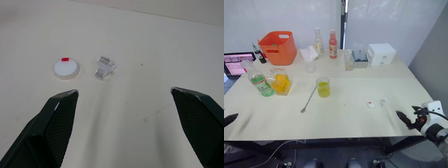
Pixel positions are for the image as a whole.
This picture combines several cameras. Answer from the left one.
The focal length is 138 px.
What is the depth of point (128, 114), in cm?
19.2
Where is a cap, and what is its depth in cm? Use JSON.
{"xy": [66, 68], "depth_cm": 22.4}
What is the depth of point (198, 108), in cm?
7.1
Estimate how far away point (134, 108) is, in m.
0.198
